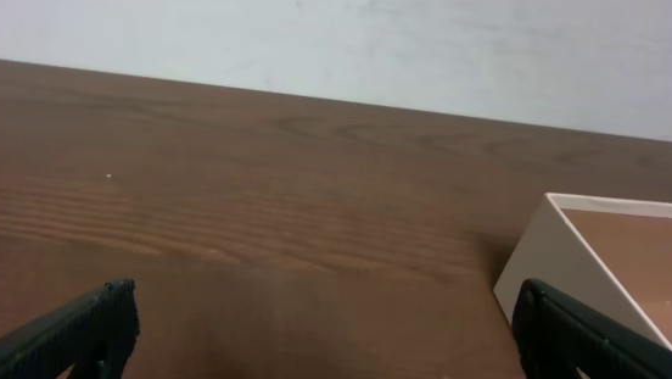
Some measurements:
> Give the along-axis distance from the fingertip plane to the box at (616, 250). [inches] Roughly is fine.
7 inches
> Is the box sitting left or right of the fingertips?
Right
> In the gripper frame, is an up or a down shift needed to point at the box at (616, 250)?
Down
